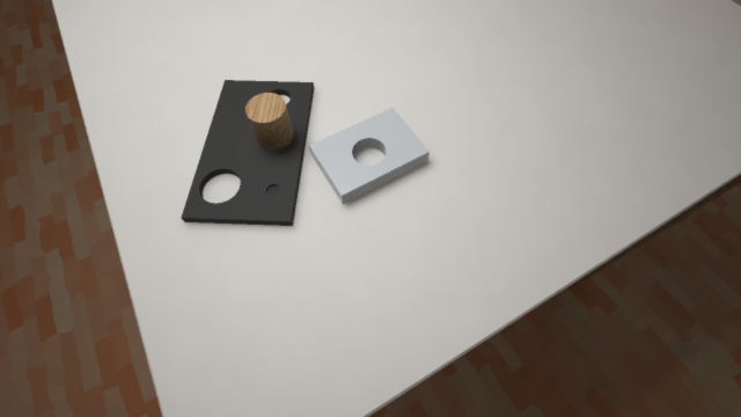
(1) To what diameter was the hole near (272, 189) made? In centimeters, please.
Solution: 1.3 cm
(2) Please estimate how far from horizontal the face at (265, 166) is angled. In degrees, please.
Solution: 0 deg
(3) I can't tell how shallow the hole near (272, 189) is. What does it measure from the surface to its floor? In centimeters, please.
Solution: 0.3 cm
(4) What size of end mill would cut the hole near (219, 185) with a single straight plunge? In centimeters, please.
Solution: 4.0 cm
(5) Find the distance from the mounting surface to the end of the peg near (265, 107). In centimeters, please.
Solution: 4.2 cm
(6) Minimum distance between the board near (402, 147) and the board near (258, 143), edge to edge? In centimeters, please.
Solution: 0.7 cm
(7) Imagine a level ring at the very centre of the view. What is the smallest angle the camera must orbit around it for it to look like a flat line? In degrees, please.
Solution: 61 deg
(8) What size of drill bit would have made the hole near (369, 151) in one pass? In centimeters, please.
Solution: 3.5 cm
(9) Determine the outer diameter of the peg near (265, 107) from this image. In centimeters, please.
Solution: 3.9 cm
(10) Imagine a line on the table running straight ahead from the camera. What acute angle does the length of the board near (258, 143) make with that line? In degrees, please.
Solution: 3 deg
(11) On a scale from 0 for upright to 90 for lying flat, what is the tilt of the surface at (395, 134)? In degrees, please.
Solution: 90 deg
